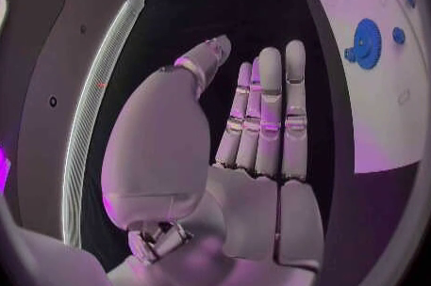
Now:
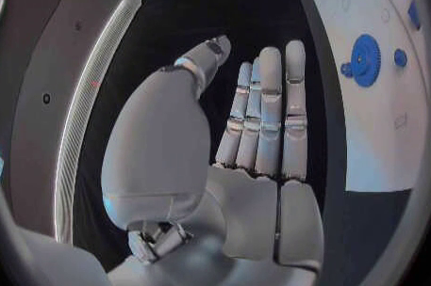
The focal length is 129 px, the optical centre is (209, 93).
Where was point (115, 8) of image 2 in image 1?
[119, 10]
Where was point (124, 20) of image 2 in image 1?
[127, 21]
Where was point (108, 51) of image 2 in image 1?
[113, 52]
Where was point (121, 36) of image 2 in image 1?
[125, 37]
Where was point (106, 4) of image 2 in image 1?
[109, 6]
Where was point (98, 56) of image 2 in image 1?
[103, 58]
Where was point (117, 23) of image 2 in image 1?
[120, 24]
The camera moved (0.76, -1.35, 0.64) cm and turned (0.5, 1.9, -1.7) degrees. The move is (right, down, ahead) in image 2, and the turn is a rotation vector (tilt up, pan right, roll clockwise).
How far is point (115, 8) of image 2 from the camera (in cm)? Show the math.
Match in image 1: (119, 10)
Lens distortion: too large to triangulate
Estimated depth ≈ 110.3 cm
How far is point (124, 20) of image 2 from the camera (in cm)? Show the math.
Match in image 1: (127, 21)
Lens distortion: too large to triangulate
Estimated depth ≈ 114.6 cm
